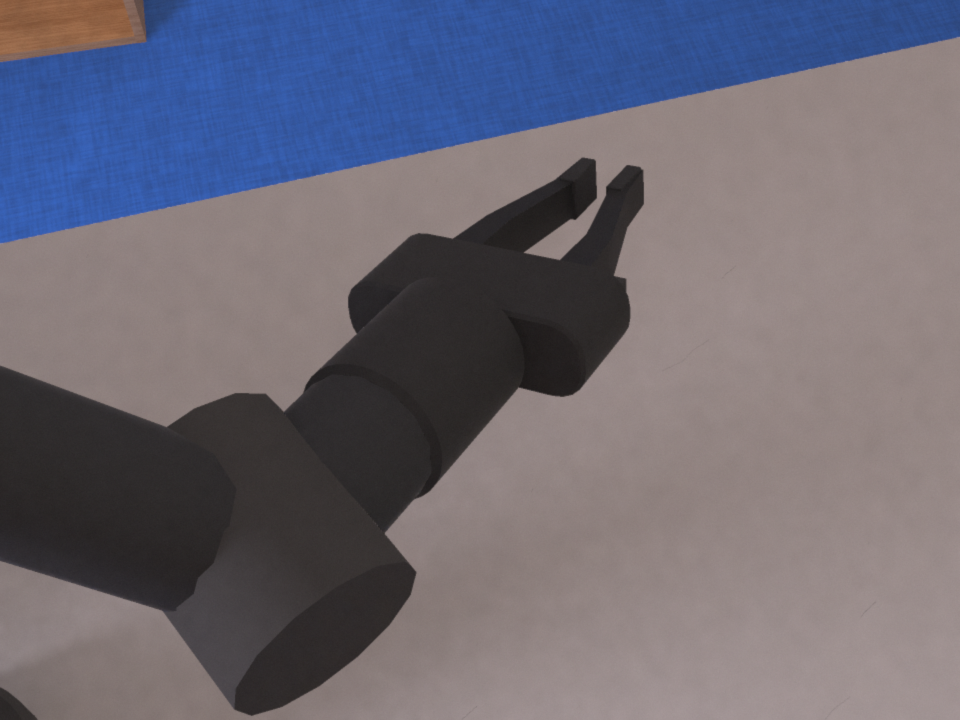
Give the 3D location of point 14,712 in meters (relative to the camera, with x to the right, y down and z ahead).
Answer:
(-0.227, 0.172, 0.700)

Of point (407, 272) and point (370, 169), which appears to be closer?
point (407, 272)

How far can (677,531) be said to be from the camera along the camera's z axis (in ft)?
2.562

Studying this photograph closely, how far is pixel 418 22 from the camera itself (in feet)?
6.720

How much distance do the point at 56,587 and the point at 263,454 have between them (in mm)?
339

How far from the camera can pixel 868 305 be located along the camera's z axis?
0.850 meters

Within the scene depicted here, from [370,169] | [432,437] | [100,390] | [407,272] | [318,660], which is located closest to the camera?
[318,660]

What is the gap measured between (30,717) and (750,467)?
0.399 meters

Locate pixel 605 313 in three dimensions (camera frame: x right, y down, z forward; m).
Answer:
(0.051, -0.019, 0.589)

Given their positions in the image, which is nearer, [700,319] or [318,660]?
[318,660]

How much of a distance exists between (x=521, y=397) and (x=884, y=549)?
0.707 feet

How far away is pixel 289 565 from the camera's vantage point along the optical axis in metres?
0.456

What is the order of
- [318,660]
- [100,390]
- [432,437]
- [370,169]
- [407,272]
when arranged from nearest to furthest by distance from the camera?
[318,660], [432,437], [407,272], [100,390], [370,169]

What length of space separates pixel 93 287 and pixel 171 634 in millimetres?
226

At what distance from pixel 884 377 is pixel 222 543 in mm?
485

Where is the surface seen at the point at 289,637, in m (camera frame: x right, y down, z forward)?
(-0.061, 0.088, 0.457)

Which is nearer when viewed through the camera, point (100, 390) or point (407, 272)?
point (407, 272)

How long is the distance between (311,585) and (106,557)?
65mm

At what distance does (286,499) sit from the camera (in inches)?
18.50

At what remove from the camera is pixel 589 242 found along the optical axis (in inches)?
25.08

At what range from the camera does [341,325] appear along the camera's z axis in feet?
2.775

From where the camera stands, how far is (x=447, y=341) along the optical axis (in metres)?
0.551

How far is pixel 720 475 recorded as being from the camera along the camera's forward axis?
0.797 m
